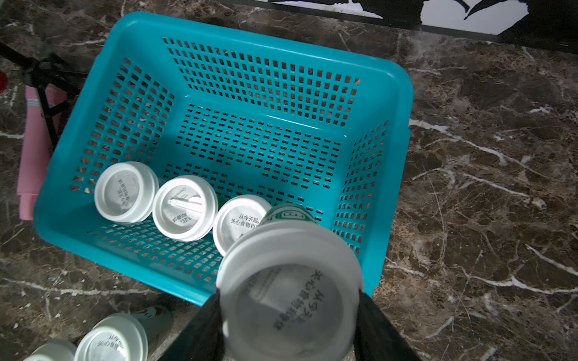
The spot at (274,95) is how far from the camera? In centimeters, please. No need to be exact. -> Around 28 centimeters
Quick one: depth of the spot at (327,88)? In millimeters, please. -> Around 259 millimeters
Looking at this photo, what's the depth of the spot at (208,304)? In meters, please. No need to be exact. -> Around 0.08 meters
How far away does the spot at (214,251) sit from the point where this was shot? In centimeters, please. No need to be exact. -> Around 25 centimeters
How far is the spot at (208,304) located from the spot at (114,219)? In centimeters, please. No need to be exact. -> Around 22 centimeters
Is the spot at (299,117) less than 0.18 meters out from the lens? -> Nope
